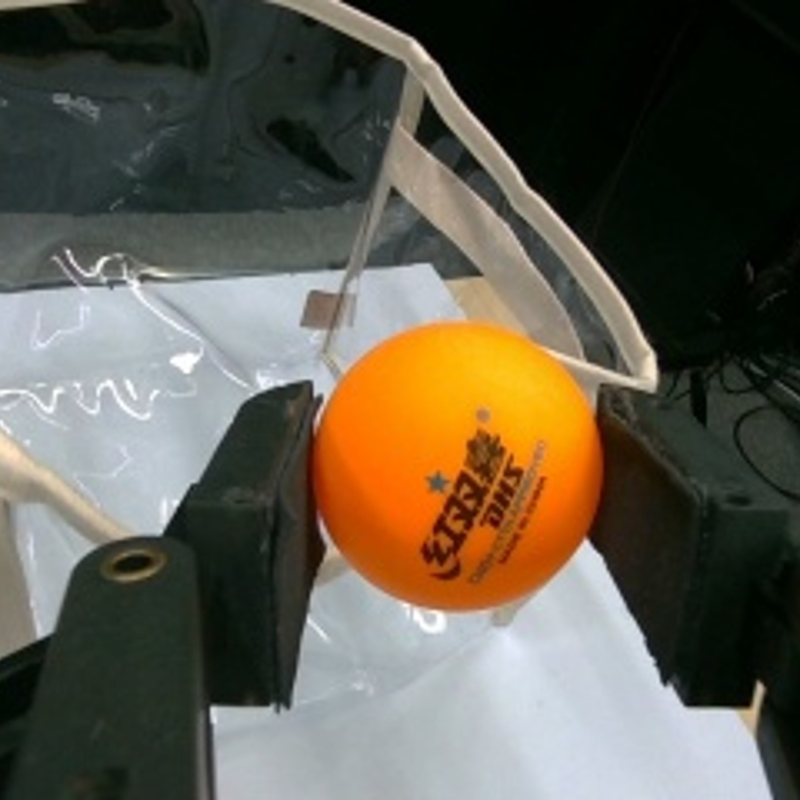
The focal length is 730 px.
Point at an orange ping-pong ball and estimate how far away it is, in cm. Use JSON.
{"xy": [458, 465], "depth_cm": 8.3}
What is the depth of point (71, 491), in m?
0.131
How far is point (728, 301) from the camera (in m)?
1.626
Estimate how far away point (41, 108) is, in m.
0.311
